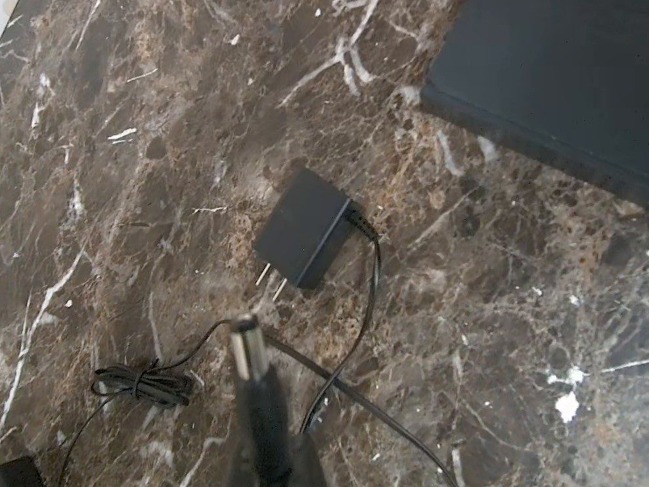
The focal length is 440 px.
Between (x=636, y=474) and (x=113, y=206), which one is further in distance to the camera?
(x=113, y=206)

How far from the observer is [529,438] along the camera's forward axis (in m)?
0.20

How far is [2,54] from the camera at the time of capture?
0.35m

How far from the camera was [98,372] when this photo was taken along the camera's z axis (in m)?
0.26

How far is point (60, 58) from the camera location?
1.075ft

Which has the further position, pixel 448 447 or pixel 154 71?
pixel 154 71

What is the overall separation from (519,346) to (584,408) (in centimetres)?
3.0

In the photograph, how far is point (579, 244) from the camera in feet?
0.67

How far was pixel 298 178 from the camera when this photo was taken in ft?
0.74

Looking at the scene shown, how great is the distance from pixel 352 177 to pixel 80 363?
0.719ft

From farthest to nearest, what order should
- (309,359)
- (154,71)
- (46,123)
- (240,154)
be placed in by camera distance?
(46,123) → (154,71) → (240,154) → (309,359)

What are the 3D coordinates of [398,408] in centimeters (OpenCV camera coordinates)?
(3.3, 7.2, 22.3)

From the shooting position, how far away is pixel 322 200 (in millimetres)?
217

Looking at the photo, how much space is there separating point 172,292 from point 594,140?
0.749 feet

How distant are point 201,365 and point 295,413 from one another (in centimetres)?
6.3

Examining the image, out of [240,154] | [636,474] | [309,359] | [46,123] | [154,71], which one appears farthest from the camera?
[46,123]

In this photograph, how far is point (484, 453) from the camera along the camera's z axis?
8.27 inches

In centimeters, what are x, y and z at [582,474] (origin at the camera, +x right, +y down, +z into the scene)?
(10.1, 8.5, 19.8)

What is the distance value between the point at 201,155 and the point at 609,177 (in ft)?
0.69

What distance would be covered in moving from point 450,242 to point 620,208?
68mm

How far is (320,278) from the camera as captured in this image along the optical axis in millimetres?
235

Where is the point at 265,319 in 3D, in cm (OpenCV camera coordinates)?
(-3.5, 3.9, 24.9)

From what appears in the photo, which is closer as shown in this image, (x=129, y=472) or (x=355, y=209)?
(x=355, y=209)
